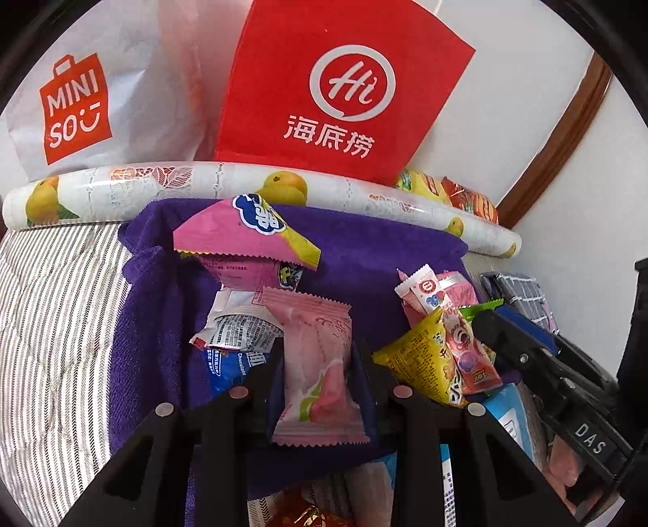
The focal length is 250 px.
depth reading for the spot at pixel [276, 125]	206 millimetres
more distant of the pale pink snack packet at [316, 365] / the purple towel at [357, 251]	The purple towel
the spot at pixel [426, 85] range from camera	181 millimetres
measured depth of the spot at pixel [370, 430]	71 millimetres
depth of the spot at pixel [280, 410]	83 millimetres
